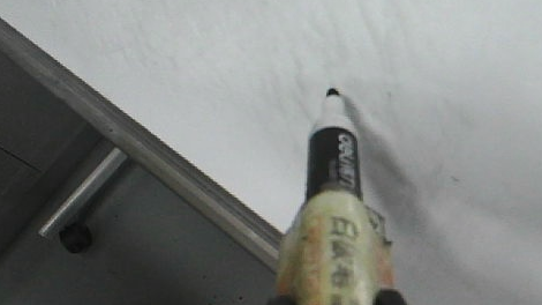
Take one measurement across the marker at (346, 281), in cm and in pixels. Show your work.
True size ≈ 2.5 cm
Edge pixels: (277, 281), (391, 281)
Size in pixels = 391 − 277 = 114 px
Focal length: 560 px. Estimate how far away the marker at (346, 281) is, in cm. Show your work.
Distance = focal length × true size / size in pixels = 560 × 2.5 / 114 = 12.3 cm
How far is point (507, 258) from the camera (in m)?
0.18
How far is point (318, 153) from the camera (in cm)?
14.7
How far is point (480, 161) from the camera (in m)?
0.17
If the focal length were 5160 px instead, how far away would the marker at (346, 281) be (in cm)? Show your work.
Distance = focal length × true size / size in pixels = 5160 × 2.5 / 114 = 113.2 cm
